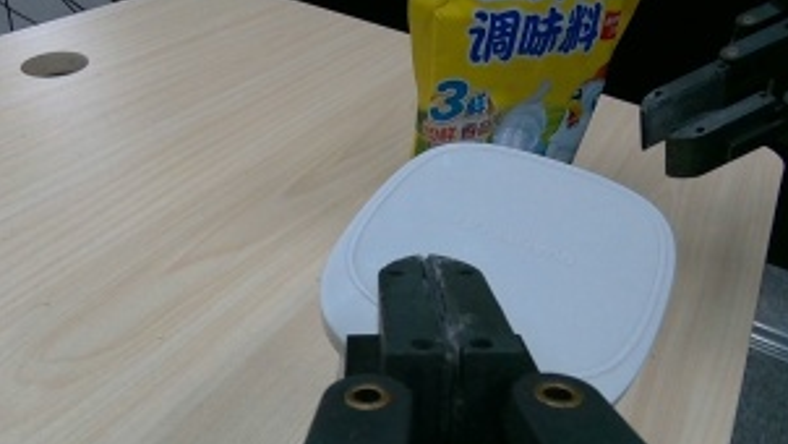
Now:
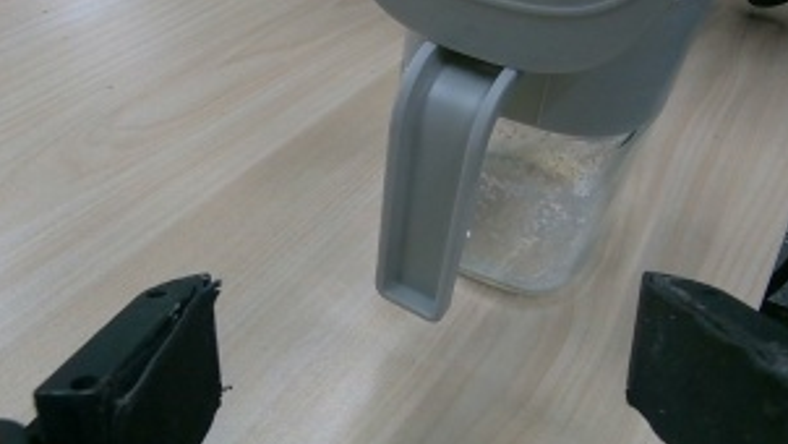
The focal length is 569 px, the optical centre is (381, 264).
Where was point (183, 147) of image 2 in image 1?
[120, 385]
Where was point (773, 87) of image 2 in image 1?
[701, 290]
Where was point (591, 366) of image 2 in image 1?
out of view
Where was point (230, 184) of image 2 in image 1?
[167, 434]
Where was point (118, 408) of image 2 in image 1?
on the gripper
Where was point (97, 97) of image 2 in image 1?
[33, 318]
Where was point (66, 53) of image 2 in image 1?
[4, 259]
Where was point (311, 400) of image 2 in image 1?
out of view
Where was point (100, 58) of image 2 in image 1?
[39, 265]
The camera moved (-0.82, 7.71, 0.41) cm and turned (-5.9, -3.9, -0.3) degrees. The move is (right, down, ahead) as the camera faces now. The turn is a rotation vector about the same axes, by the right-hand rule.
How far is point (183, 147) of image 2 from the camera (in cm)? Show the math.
Same point in image 1: (120, 385)
Lens distortion: small
Corrected for the turn = (120, 385) rotated by (5.9, 3.9, 0.3) degrees = (169, 321)
Parallax in y = 321 - 147 = 174 px
Pixels from centre = 321 - 264 = 57 px
Depth = (focal length · move down - pixels from centre · move ahead) / parallax = (569 · 7.71 - 57 · 0.41) / 174 = (4386.99 - 23.37) / 174 = 4363.62 / 174 = 25.1 cm
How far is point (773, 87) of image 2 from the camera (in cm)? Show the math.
Same point in image 1: (701, 290)
Lens distortion: small
Corrected for the turn = (701, 290) rotated by (5.9, 3.9, 0.3) degrees = (754, 233)
Parallax in y = 233 - 87 = 146 px
Pixels from centre = 233 - 264 = -31 px
Depth = (focal length · move down - pixels from centre · move ahead) / parallax = (569 · 7.71 - (-31) · 0.41) / 146 = (4386.99 - (-12.71)) / 146 = 4399.7 / 146 = 30.1 cm
